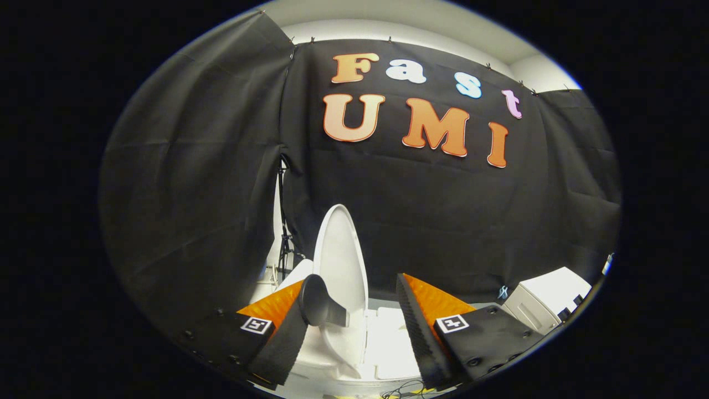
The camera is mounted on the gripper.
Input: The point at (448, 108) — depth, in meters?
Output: 0.760 m
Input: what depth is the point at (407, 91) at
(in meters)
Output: 0.767 m
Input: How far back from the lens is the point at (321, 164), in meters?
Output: 0.937 m
